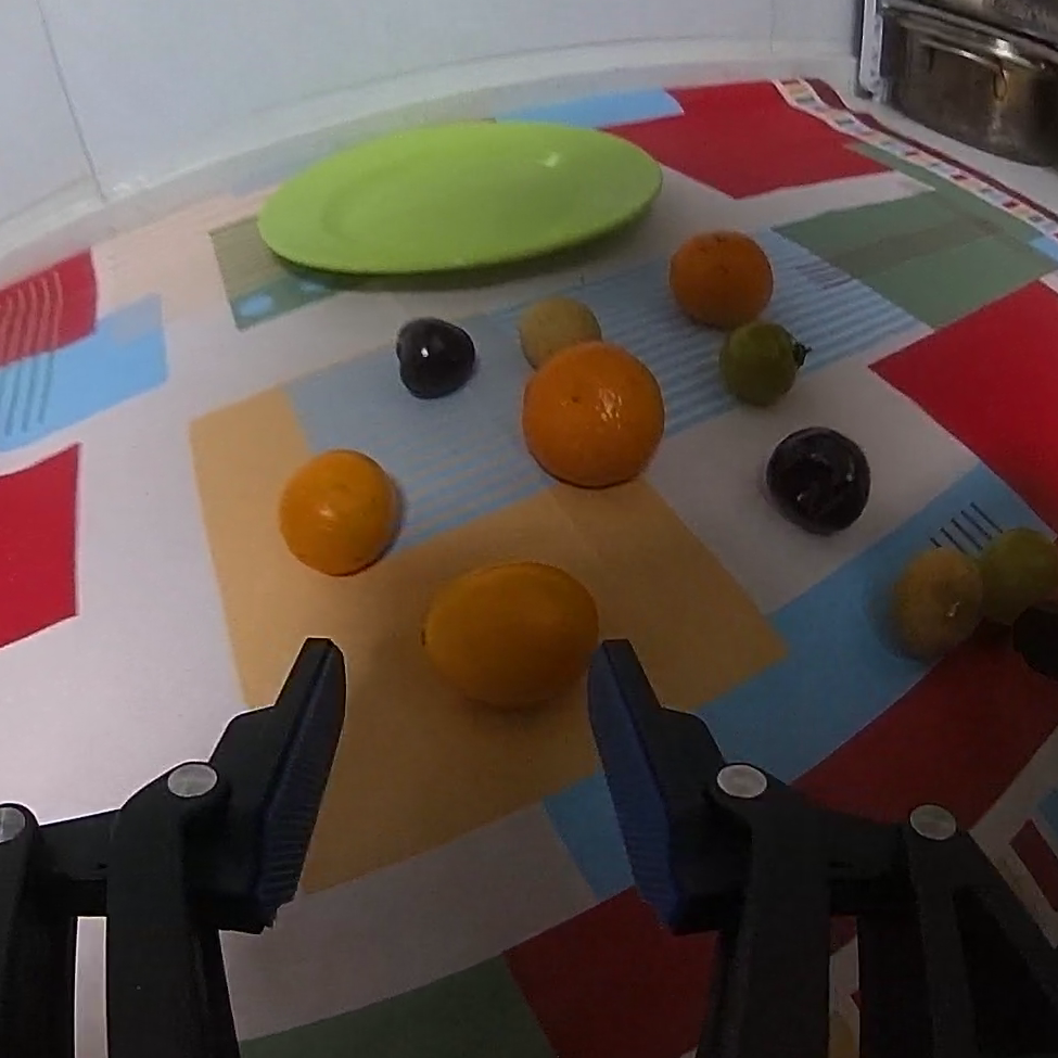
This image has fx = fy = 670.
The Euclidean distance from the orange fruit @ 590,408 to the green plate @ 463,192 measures 23.6 centimetres.
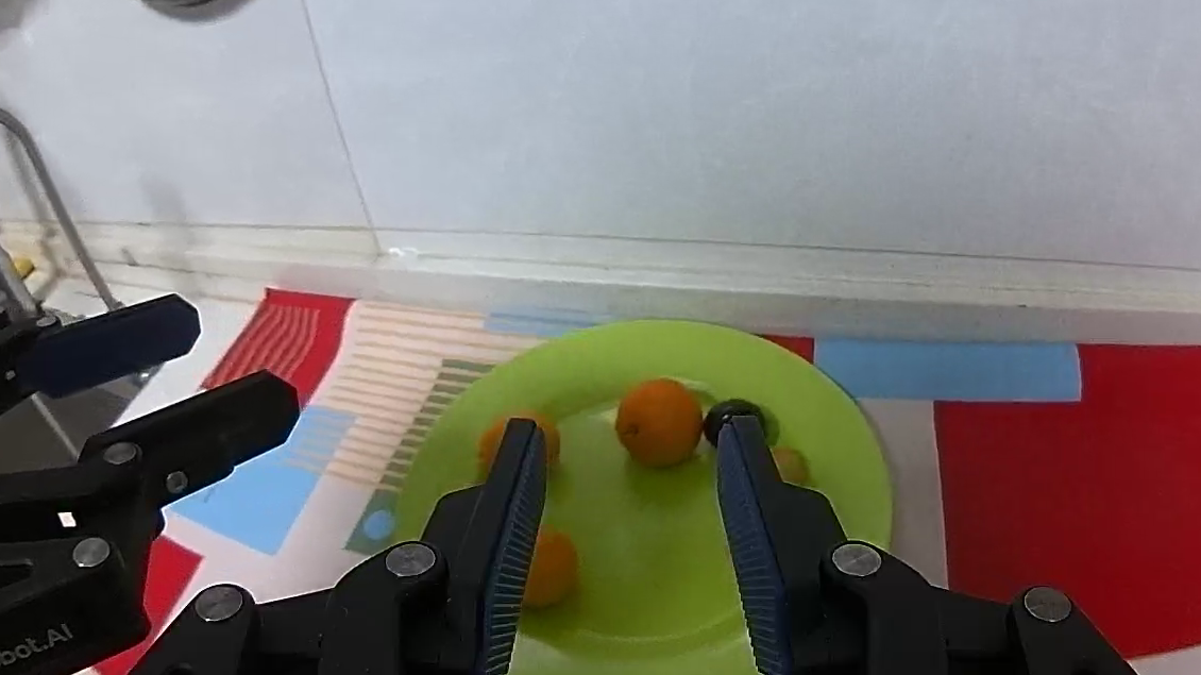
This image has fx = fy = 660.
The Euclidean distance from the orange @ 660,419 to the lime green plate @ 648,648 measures 10.2 centimetres.
